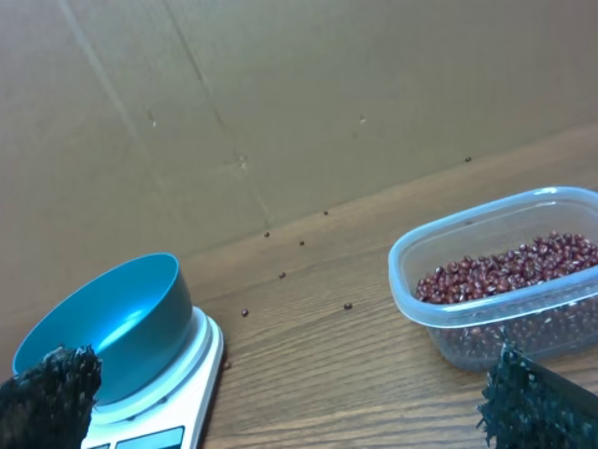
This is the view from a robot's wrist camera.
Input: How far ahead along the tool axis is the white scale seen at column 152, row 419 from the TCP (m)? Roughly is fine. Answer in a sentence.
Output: Moving straight along its axis, the tool tip reaches the level of the white scale seen at column 152, row 419 after 0.17m.
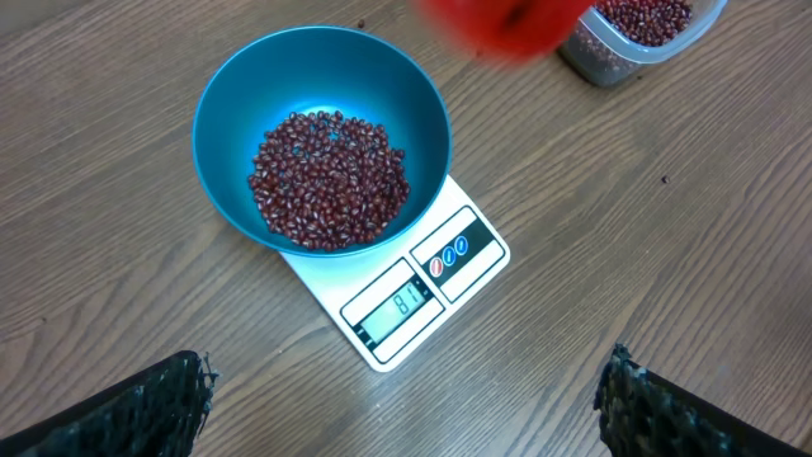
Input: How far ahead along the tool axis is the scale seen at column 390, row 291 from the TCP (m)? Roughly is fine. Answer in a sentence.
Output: Moving straight along its axis, the tool tip reaches the level of the scale seen at column 390, row 291 after 0.20m.
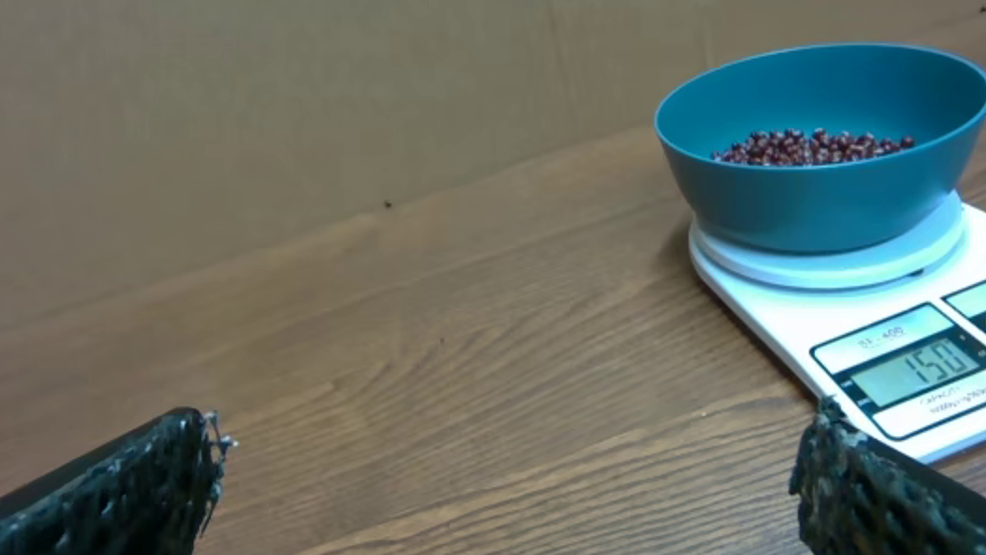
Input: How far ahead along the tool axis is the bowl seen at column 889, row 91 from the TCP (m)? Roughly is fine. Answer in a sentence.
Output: Moving straight along its axis, the tool tip reaches the level of the bowl seen at column 889, row 91 after 0.30m.
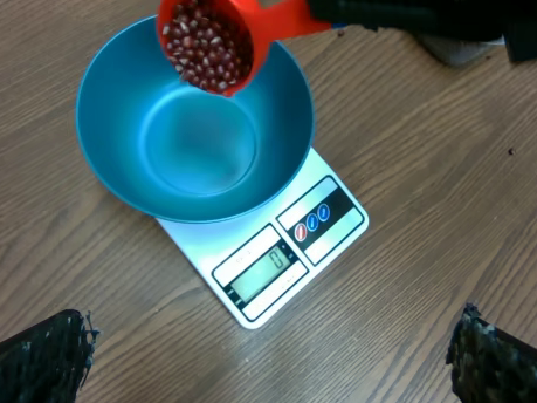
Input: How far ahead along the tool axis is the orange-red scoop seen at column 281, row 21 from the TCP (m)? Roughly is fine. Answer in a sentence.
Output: Moving straight along its axis, the tool tip reaches the level of the orange-red scoop seen at column 281, row 21 after 0.13m.
